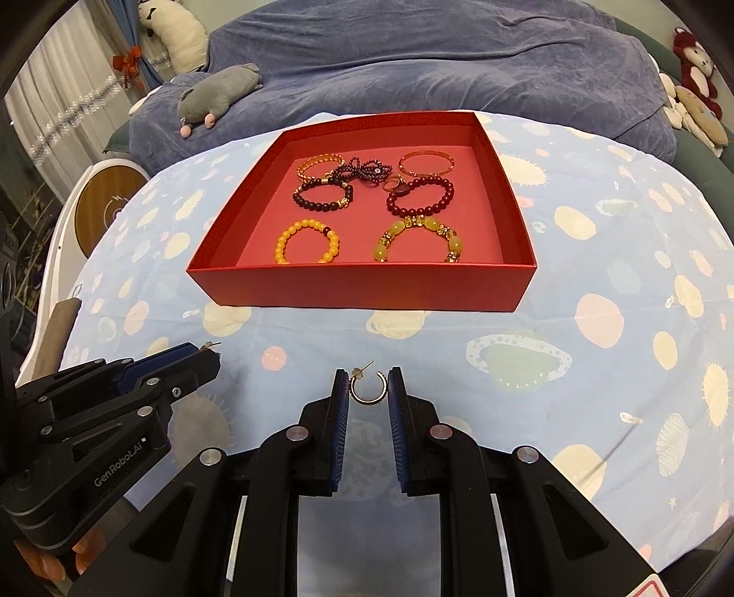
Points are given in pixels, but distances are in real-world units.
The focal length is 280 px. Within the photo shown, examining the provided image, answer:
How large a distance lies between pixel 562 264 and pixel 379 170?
202 mm

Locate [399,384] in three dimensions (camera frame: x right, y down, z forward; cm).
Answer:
(1.2, 2.9, 10.7)

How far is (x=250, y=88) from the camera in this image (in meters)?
0.891

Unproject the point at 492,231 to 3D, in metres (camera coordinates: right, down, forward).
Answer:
(0.103, -0.064, 0.216)

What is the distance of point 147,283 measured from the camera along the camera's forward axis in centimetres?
27.6

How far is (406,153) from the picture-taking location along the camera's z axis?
0.992ft

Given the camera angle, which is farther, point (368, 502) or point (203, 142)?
point (203, 142)

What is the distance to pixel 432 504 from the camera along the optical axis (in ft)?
0.418

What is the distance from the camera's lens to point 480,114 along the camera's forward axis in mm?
339

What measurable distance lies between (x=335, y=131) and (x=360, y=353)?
0.279 m

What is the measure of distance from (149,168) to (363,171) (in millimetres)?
1271

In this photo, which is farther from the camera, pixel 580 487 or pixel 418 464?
pixel 580 487

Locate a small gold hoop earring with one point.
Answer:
(365, 387)

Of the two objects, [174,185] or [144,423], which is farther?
[174,185]

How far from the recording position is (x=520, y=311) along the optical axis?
0.580ft

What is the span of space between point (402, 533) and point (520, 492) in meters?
0.105

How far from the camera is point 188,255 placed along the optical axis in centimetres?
28.1

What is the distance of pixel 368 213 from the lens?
25.4 centimetres
